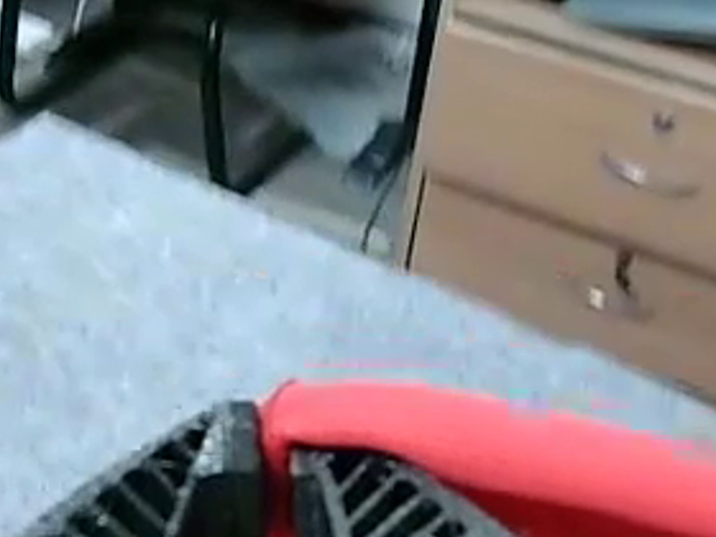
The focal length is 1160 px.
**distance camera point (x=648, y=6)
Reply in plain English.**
Measured from the camera, point (x=648, y=6) is 123 centimeters away.

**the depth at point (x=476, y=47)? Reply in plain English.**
Relative to the camera, point (x=476, y=47) sits at a depth of 124 centimeters.

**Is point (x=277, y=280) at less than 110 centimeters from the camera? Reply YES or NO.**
YES

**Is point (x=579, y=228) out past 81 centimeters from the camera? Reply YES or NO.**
YES

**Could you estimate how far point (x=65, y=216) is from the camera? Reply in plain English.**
Point (x=65, y=216) is at a depth of 68 centimeters.

